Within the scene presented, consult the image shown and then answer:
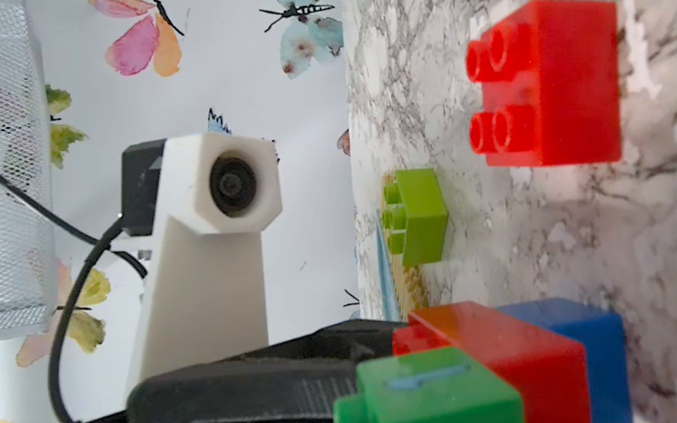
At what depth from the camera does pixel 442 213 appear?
231mm

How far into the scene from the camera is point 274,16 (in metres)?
0.67

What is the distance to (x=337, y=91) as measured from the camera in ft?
2.23

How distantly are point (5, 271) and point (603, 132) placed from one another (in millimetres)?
661

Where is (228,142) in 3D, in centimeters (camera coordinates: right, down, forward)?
(-3.3, -2.1, 18.1)

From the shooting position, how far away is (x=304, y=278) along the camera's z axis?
2.299ft

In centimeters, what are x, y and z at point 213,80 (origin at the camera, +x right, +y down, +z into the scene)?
(-14.1, -14.9, 67.5)

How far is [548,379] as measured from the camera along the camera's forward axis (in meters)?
0.09

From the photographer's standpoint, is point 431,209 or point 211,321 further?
point 431,209

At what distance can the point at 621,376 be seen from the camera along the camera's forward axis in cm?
10.2

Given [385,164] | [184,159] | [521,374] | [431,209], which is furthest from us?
[385,164]

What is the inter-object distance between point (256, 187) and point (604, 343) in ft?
0.41

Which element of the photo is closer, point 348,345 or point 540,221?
point 540,221

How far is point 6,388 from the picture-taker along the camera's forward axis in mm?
691

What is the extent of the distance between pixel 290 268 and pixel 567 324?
606 mm

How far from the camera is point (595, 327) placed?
4.06 inches

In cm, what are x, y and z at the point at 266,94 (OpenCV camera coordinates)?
(-8.1, -13.7, 68.0)

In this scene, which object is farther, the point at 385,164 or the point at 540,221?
the point at 385,164

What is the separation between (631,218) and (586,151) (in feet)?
0.05

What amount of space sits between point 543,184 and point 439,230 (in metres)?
0.10

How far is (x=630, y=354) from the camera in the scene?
10.0 cm

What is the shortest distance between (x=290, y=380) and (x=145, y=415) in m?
0.03

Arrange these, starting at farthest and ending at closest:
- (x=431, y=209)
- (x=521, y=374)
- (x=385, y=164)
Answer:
(x=385, y=164)
(x=431, y=209)
(x=521, y=374)
